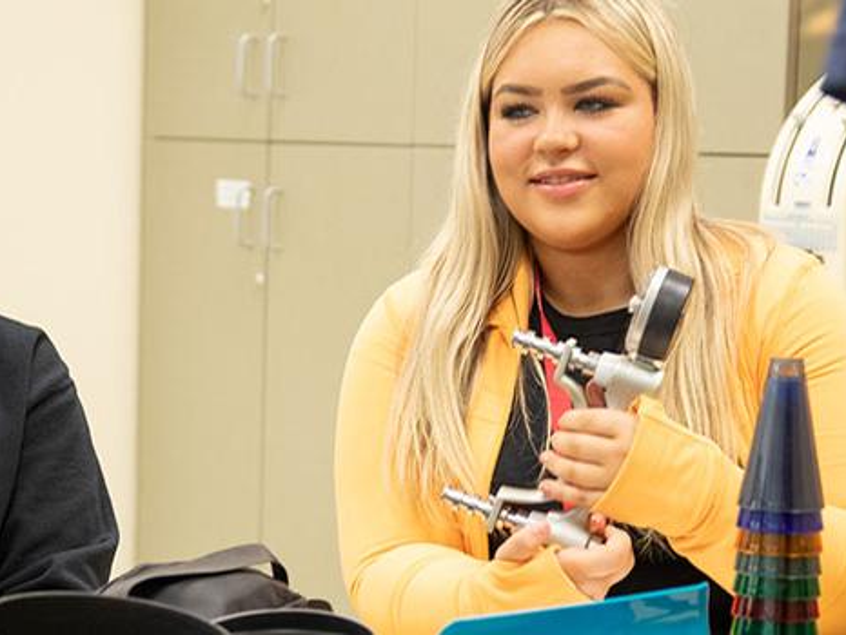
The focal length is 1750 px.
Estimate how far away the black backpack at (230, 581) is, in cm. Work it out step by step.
Edges: (100, 591), (331, 610)
Actual size ≈ 20.6 cm
Apparent size = √((331 − 100)² + (610 − 591)²) = 232 px
Distance from the camera = focal length × actual size / apparent size = 1750 × 20.6 / 232 = 155.4 cm
